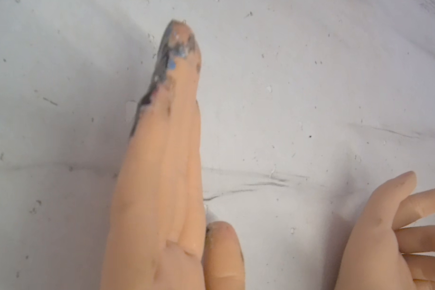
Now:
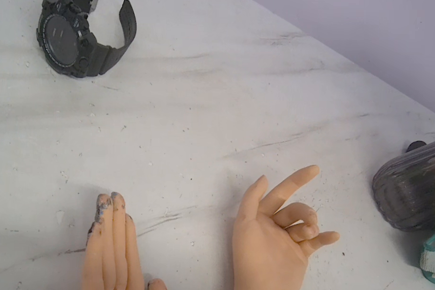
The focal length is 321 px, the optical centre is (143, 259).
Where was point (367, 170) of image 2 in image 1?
out of view
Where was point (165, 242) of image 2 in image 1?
[262, 215]
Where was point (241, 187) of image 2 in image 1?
[357, 174]
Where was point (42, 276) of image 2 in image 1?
[79, 205]
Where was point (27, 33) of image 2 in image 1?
out of view
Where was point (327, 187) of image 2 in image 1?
hidden
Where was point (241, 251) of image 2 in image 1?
[363, 267]
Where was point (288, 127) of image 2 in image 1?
[413, 120]
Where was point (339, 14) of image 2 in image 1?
out of view
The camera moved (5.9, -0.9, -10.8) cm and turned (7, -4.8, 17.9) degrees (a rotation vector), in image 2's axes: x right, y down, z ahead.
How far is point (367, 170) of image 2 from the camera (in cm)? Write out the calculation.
In image 1: out of view, so can't triangulate
Depth by eye ~ 48.0 cm
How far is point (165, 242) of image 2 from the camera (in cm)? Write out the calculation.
In image 1: (262, 215)
Lens distortion: small
Without the rotation = (262, 215) rotated by (-7, 4.8, -17.9) degrees = (277, 214)
Shift in x = 277 - 165 = 112 px
Pixels from centre = 277 - 143 = 134 px
Depth = (focal length * move right - pixels from centre * move ahead) / shift = (321 * 5.9 - 134 * (-10.8)) / 112 = (1893.9 - (-1447.2)) / 112 = 3341.1 / 112 = 29.8 cm
